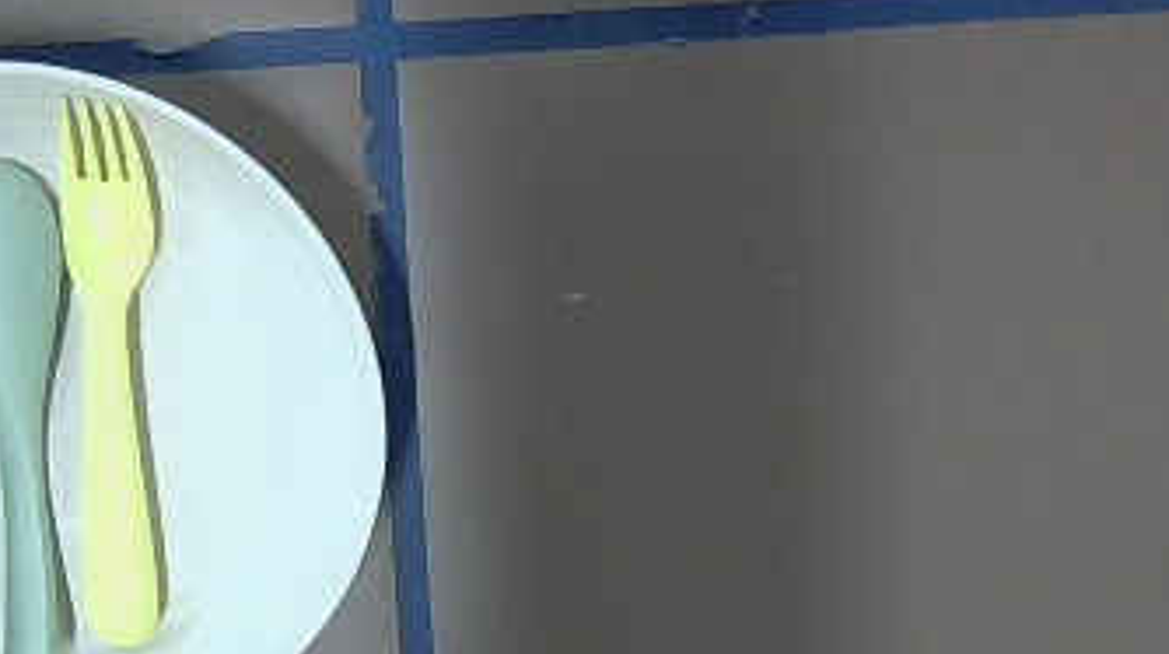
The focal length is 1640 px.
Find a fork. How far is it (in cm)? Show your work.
Pixel: (110, 232)
Endpoints: (107, 102), (112, 644)
Apparent size = √((112 − 107)² + (644 − 102)²) = 542 px
Actual size ≈ 15.6 cm
Distance from the camera = focal length × actual size ÷ apparent size = 1640 × 15.6 ÷ 542 = 47.2 cm
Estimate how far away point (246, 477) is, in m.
0.468
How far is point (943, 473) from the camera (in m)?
0.465
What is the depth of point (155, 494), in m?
0.468
